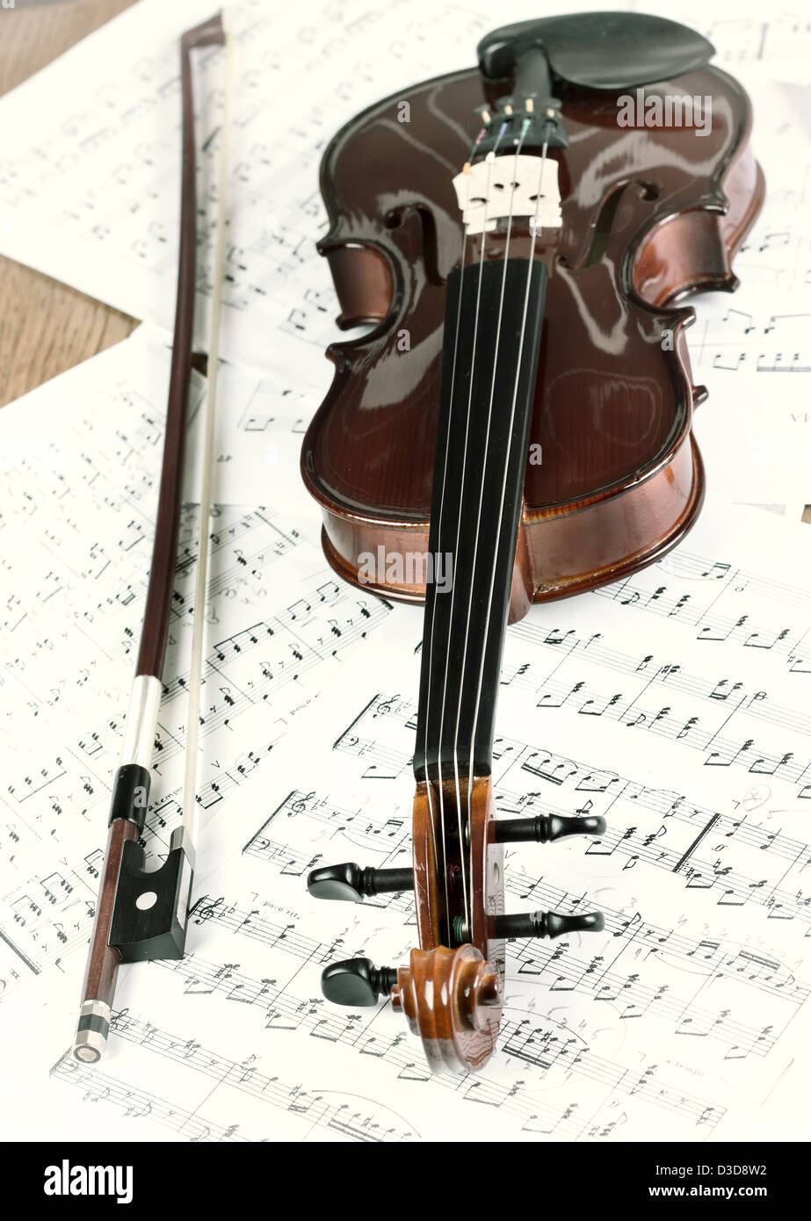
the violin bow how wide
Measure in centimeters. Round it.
2 cm.
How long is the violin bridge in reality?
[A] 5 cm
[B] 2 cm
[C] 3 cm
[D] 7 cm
A
